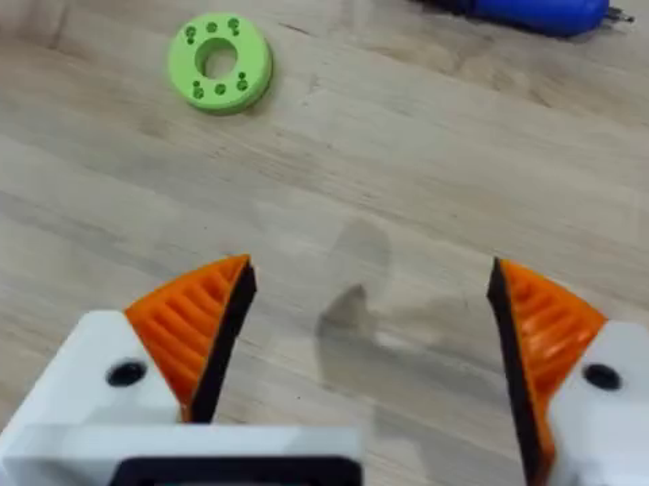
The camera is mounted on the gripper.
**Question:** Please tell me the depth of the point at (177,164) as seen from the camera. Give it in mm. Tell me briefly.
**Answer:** 448 millimetres.

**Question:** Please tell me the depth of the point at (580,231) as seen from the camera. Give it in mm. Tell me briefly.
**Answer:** 395 millimetres.

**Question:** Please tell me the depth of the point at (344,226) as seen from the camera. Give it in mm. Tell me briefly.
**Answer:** 422 millimetres.

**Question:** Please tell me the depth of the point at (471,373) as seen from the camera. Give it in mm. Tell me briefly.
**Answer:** 395 millimetres.

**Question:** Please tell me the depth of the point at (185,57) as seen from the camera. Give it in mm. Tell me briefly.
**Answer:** 436 millimetres.

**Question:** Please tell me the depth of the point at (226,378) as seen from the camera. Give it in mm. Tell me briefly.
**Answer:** 422 millimetres.

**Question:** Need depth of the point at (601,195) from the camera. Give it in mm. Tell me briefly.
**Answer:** Somewhere near 395 millimetres.

